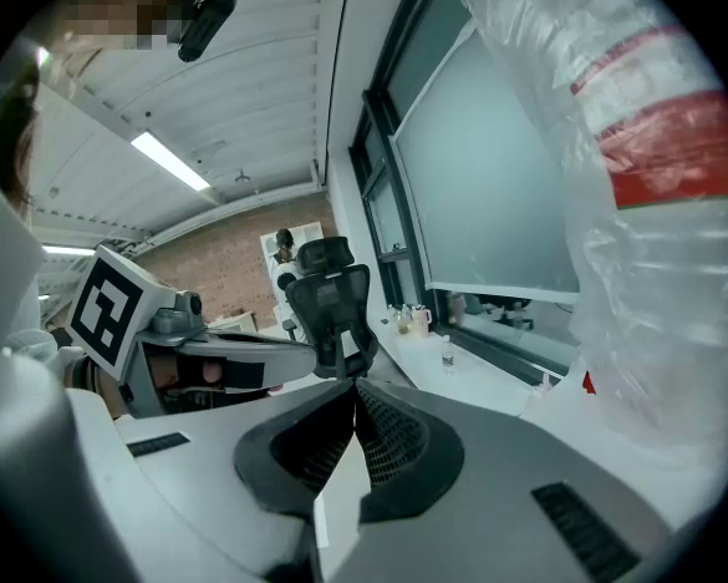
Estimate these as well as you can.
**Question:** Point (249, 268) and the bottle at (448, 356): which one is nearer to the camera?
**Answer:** That would be the bottle at (448, 356).

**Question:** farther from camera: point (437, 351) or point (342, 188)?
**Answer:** I'd go with point (342, 188).

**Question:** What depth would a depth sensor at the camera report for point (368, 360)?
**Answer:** 1172 millimeters or so.

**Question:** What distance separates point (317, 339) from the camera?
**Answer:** It's 1082 millimeters away.

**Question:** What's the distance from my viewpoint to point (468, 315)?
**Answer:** Point (468, 315) sits about 1253 millimeters away.

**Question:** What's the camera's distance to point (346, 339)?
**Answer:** Estimated at 1091 millimeters.

